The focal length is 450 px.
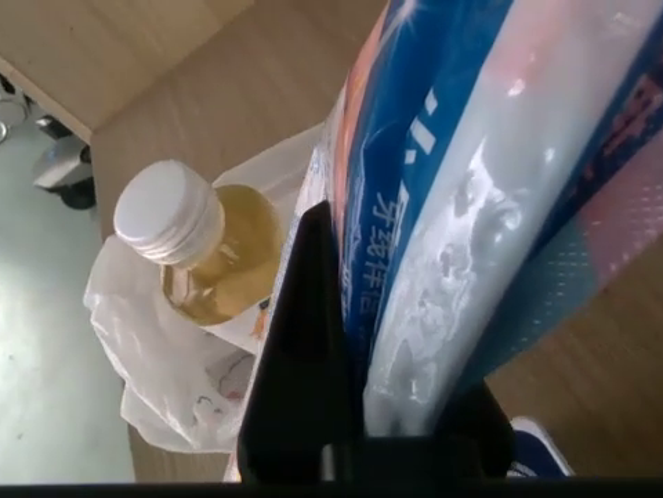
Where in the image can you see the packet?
(511, 208)

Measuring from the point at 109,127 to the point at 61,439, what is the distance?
1162mm

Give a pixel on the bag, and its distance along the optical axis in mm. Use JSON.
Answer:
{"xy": [171, 374], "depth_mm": 263}

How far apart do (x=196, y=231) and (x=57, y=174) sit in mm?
1708

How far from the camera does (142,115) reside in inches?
22.54

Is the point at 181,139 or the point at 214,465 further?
the point at 181,139

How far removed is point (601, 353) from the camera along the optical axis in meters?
0.274

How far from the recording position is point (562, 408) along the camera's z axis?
267 millimetres

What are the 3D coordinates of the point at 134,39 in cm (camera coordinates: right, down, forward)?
(-24.4, -26.1, 54.1)

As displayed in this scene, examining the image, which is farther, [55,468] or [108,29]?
[55,468]

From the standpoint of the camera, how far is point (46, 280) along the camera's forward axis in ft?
5.540

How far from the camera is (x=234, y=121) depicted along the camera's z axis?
0.491 m

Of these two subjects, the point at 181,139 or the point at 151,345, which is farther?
the point at 181,139

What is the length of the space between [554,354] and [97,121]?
600mm

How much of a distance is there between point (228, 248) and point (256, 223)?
0.018 meters

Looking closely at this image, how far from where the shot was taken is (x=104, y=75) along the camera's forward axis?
0.555 m

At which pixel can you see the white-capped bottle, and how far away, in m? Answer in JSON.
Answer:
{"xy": [192, 235], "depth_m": 0.172}

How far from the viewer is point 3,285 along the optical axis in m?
1.768

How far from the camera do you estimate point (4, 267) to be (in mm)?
1821

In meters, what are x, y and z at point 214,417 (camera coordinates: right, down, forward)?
(-0.067, 0.096, 0.254)
